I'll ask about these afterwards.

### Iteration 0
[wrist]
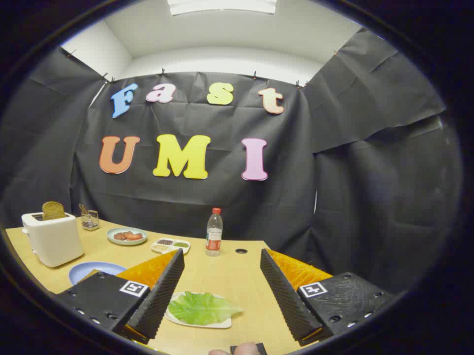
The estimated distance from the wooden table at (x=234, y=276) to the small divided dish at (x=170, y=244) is 14 inches.
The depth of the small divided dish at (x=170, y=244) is 24 inches.

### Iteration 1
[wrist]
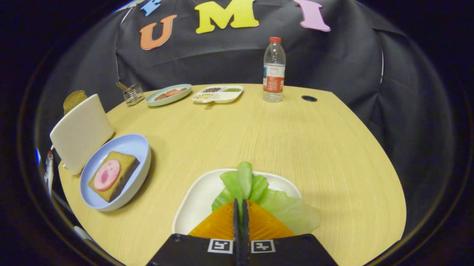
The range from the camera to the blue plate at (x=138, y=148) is 10 inches.
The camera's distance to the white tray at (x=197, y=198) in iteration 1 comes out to 6 inches.
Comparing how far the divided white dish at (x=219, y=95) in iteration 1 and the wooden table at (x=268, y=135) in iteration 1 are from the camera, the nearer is the wooden table.
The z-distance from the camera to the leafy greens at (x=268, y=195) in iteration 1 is 6 inches.
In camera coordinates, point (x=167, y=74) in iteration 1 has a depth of 30 inches.
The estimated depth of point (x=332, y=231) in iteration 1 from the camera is 3 inches.
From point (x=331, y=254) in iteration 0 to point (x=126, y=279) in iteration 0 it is 38 inches.
